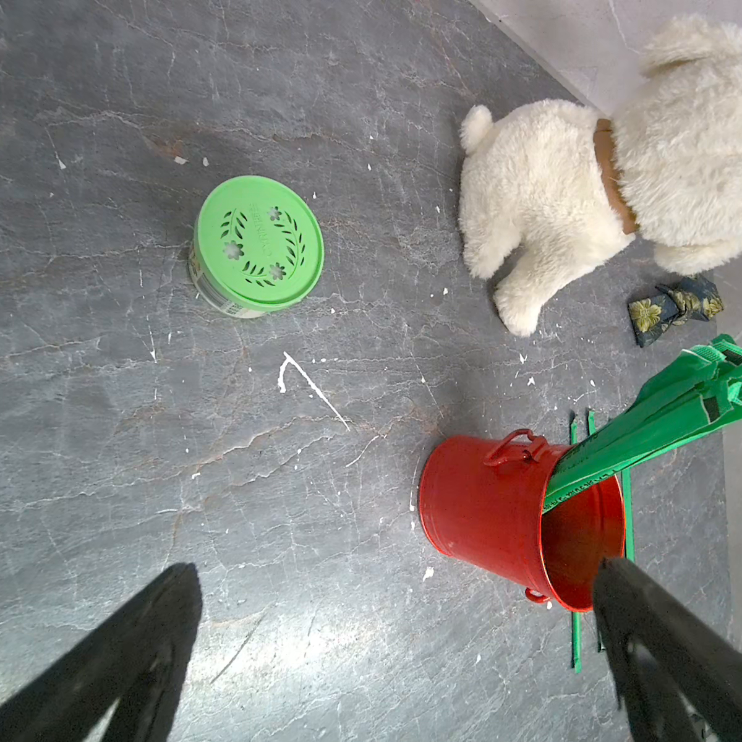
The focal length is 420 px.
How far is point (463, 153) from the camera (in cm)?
39.0
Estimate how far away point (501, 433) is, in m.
0.384
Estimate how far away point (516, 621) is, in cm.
37.3
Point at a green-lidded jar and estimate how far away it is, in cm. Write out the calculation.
Position in the image: (259, 248)
Edges: (192, 237), (324, 259)
Apparent size = sqrt((324 - 192)^2 + (259 - 237)^2) = 134 px
True size ≈ 6.9 cm
Distance = focal length * true size / apparent size = 420 * 6.9 / 134 = 21.6 cm
